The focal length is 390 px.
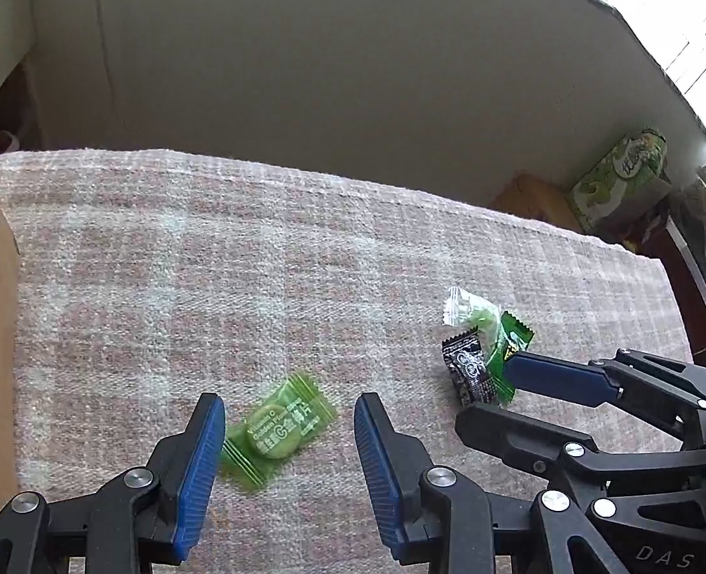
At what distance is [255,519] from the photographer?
0.410 ft

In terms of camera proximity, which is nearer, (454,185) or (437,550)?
(437,550)

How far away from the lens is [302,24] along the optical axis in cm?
44.9

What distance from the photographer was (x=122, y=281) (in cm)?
14.5

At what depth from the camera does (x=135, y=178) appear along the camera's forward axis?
6.58 inches

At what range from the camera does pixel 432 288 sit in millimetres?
209

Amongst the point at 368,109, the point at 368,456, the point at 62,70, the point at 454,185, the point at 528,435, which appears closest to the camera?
the point at 368,456

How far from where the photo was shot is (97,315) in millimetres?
134

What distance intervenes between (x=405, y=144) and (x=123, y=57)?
0.50 metres

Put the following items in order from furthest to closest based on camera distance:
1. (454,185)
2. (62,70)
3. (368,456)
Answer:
(454,185), (62,70), (368,456)

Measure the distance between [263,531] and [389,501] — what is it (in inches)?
3.07

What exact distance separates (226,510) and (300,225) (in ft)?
0.45

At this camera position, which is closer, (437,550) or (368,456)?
(437,550)

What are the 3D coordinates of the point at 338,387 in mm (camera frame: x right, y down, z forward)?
(-6, 43, 163)

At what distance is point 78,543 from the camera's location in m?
0.05

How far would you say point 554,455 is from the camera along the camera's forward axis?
111 mm

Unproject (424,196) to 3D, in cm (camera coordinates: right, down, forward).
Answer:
(4.7, -5.8, 24.5)

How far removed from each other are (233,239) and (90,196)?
7.6cm

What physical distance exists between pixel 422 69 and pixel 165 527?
645 mm

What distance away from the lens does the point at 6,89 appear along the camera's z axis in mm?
364

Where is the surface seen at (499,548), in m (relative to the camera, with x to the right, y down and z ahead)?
(0.034, 0.055, 0.066)

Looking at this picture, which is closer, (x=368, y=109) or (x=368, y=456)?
(x=368, y=456)

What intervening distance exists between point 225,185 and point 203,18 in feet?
1.30
